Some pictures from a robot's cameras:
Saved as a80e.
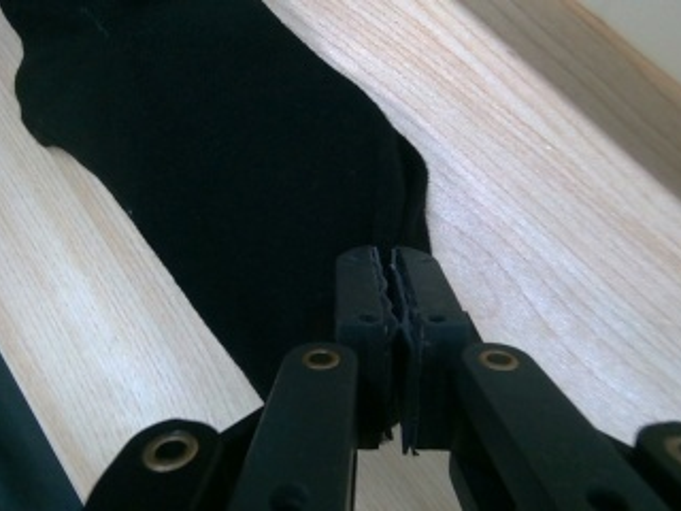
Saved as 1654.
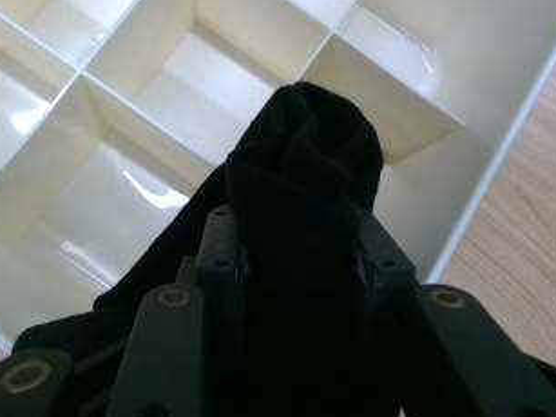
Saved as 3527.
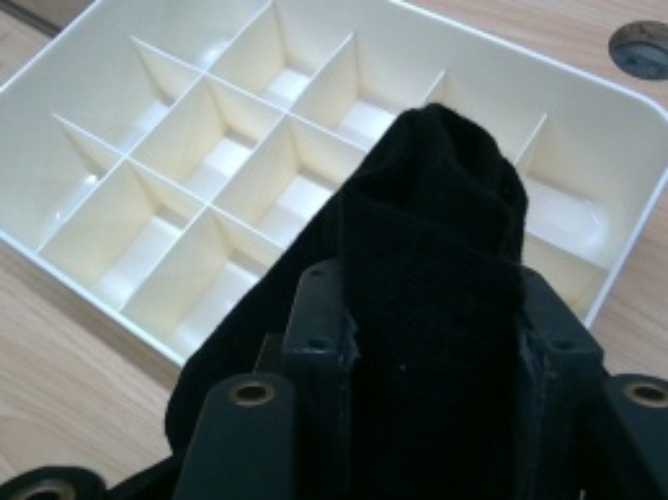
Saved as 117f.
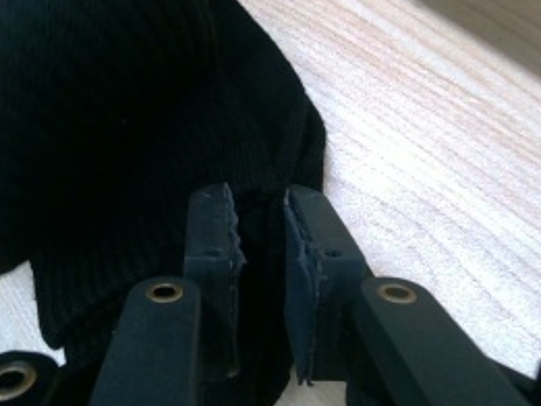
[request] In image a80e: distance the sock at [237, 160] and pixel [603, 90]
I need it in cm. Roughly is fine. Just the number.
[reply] 11
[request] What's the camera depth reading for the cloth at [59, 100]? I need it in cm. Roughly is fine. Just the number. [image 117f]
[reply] 7
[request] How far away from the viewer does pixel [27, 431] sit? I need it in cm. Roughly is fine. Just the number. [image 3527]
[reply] 29
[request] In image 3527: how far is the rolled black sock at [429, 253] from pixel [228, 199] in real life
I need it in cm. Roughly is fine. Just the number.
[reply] 22
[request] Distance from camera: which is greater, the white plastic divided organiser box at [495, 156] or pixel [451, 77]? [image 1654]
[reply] pixel [451, 77]
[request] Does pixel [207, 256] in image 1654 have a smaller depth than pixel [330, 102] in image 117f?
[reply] Yes.
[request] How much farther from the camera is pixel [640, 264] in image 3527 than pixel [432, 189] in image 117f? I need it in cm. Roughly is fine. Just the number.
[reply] 16
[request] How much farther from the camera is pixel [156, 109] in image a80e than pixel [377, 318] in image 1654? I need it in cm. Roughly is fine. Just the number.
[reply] 8
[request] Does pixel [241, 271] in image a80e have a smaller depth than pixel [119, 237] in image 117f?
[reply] No.
